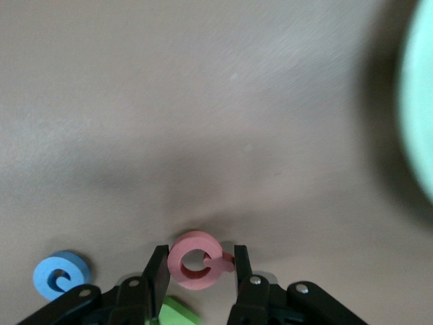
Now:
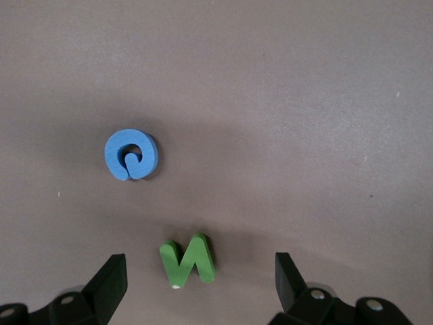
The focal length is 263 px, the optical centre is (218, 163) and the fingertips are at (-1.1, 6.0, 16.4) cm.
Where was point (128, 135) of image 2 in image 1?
[51, 263]
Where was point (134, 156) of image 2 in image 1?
[63, 277]
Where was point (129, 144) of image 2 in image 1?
[54, 270]
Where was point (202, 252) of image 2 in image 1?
[174, 314]
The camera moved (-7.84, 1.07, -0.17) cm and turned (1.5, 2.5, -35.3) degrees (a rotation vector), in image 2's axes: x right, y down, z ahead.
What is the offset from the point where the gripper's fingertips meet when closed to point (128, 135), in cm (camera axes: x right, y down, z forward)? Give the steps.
Match in image 1: (51, 263)
Lens distortion: small
With the camera's turn undone = (51, 263) rotated by (-1.5, -2.5, 35.3) degrees = (3, 151)
Parallax in x = 3 - 128 = -125 px
Pixels from centre = 3 - 218 = -215 px
Depth = (focal length × move right - pixels from centre × move ahead) / parallax = (263 × (-7.84) - (-215) × (-0.17)) / (-125) = (-2061.92 - 36.55) / (-125) = -2098.47 / (-125) = 16.8 cm
Right of the camera = (x - centre x) × depth / focal length = (128 - 218) × 16.8 / 263 = -5.7 cm
Down from the camera = (y - centre y) × depth / focal length = (135 - 163) × 16.8 / 263 = -1.8 cm
Offset = (right, down, depth) - fingertips = (-5.7, -1.8, 16.8) - (-1.1, 6.0, 16.4) = (-4.6, -7.8, 0.4) cm
Between the fingers? no
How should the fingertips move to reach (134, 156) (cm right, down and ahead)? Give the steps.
Match in image 1: (63, 277)
Lens distortion: small
With the camera's turn undone = (63, 277) rotated by (-1.5, -2.5, 35.3) degrees = (5, 170)
Parallax in x = 5 - 134 = -129 px
Pixels from centre = 5 - 218 = -213 px
Depth = (focal length × move right - pixels from centre × move ahead) / parallax = (263 × (-7.84) - (-213) × (-0.17)) / (-129) = (-2061.92 - 36.21) / (-129) = -2098.13 / (-129) = 16.3 cm
Right of the camera = (x - centre x) × depth / focal length = (134 - 218) × 16.3 / 263 = -5.2 cm
Down from the camera = (y - centre y) × depth / focal length = (156 - 163) × 16.3 / 263 = -0.4 cm
Offset = (right, down, depth) - fingertips = (-5.2, -0.4, 16.3) - (-1.1, 6.0, 16.4) = (-4.1, -6.4, -0.1) cm
Between the fingers? no
